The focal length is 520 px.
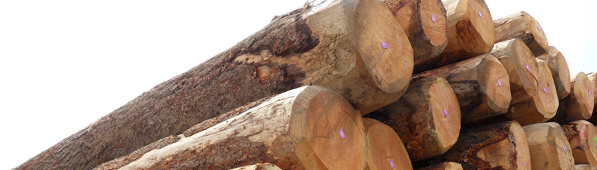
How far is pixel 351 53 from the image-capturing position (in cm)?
208

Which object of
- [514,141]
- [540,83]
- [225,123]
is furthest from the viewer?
[540,83]

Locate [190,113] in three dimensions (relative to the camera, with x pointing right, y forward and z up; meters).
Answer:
(-0.55, 2.69, -0.15)

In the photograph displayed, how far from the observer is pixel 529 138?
11.3ft

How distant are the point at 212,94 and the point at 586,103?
3425 mm

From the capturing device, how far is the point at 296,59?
7.38 ft

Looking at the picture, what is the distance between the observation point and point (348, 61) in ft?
6.88

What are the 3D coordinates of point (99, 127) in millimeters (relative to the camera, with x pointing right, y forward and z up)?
(-1149, 3029, -244)

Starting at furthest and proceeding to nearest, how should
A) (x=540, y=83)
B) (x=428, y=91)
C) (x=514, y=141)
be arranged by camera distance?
(x=540, y=83) → (x=514, y=141) → (x=428, y=91)

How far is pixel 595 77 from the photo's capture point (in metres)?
5.11

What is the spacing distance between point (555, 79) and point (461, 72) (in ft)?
5.51

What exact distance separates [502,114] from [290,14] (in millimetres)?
1648

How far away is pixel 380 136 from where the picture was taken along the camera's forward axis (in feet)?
7.72

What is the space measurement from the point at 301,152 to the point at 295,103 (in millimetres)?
171

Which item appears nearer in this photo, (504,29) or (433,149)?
(433,149)

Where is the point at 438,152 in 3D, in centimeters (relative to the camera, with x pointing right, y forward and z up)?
(70, 261, -34)

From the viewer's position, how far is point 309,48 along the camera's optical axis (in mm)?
2203

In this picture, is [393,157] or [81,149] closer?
[393,157]

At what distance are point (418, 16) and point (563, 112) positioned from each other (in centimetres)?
256

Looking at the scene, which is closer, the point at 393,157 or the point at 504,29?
the point at 393,157

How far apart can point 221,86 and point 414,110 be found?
95 centimetres

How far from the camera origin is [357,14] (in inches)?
84.4

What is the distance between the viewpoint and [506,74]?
316 centimetres
